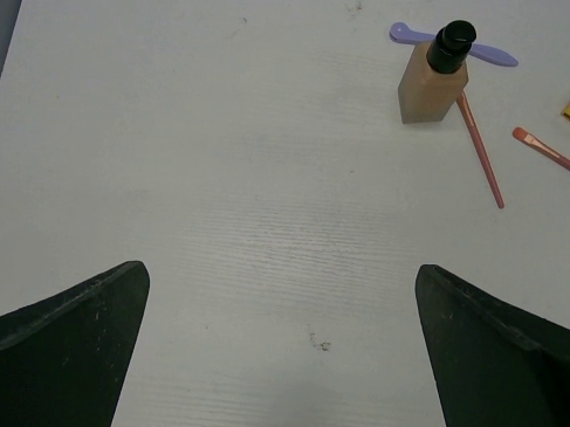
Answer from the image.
[request] If the camera pans right, does the lilac stick at column 490, row 53 leave the frame earlier or later than whatever is at the centre right now? Answer in JSON.
[reply] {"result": "later"}
[request] Would a gripper nudging the lilac stick at column 490, row 53 straight to the image's closest side edge push it right or left? Answer in JSON.
[reply] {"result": "right"}
